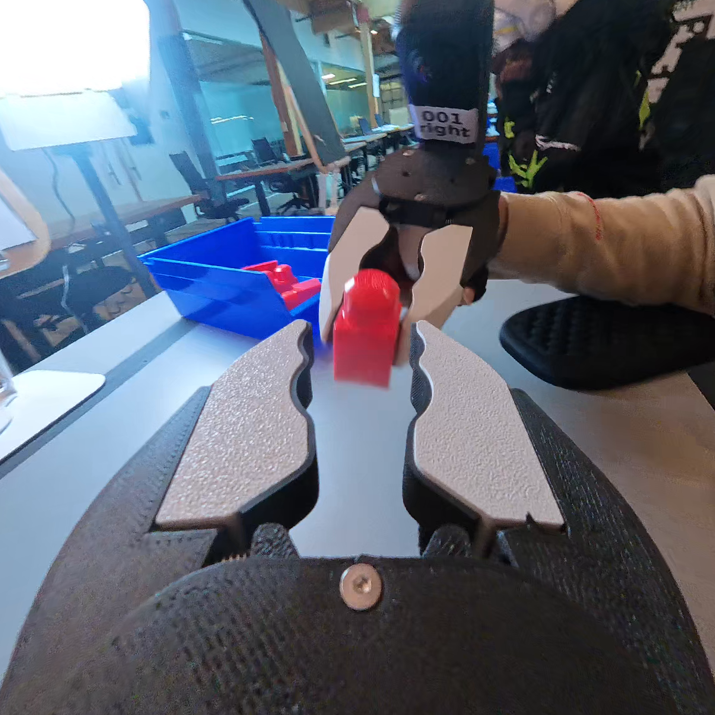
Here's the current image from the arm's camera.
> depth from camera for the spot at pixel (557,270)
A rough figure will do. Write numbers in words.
thirty-two centimetres
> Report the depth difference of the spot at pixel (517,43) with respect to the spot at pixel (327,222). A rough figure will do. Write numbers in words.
twenty-eight centimetres
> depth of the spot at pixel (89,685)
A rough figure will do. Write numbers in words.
four centimetres
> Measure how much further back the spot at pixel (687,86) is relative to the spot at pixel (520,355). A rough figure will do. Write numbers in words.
fifty-seven centimetres
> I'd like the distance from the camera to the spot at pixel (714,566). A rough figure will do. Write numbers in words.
eighteen centimetres
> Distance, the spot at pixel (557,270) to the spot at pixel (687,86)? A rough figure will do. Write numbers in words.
one hundred eleven centimetres
